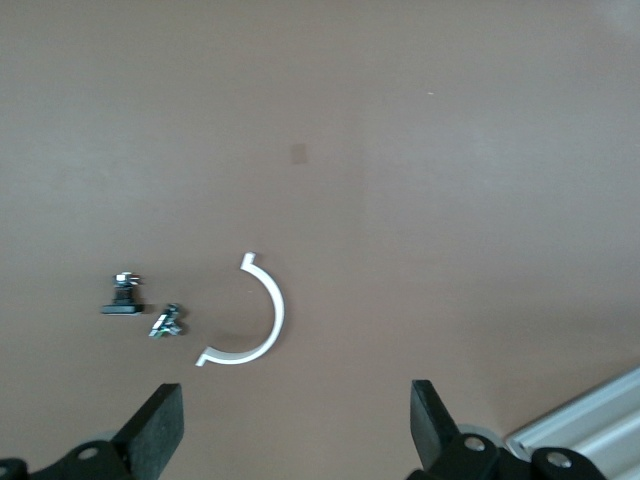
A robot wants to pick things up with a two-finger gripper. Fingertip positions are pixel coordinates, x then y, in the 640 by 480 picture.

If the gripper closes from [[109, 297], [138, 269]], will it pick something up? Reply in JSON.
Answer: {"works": false, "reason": "slips"}

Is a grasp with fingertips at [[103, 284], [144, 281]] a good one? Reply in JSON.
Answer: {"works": true}

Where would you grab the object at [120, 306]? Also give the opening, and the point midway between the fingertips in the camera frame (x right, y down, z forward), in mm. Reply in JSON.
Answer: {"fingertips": [[107, 295], [149, 298]], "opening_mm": 67, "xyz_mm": [-302, 82, 599]}

